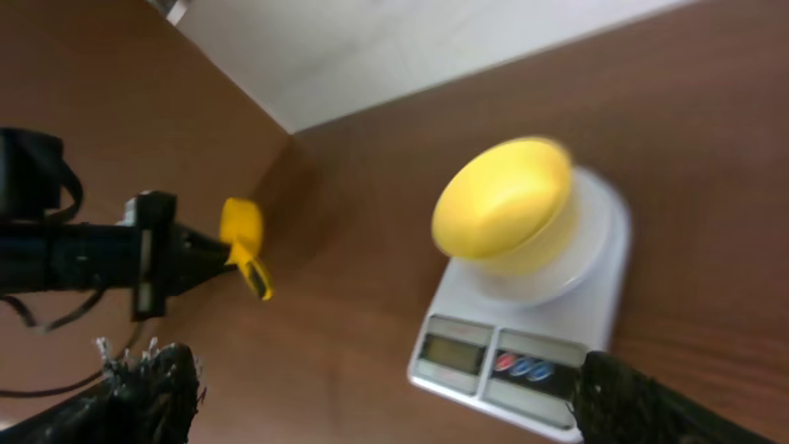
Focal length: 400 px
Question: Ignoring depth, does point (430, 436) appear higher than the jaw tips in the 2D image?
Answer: nope

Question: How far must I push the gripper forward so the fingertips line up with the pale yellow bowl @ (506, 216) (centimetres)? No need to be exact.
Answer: 26 cm

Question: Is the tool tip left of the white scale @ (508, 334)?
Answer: yep

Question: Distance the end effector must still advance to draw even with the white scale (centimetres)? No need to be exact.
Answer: 17 cm

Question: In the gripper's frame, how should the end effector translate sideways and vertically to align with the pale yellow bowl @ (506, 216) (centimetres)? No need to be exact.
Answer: 10 cm right; 7 cm down

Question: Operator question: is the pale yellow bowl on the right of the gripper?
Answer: yep

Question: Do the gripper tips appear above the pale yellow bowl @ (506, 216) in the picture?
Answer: nope

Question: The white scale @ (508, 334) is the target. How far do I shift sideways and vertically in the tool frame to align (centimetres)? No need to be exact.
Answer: 9 cm right; 14 cm down

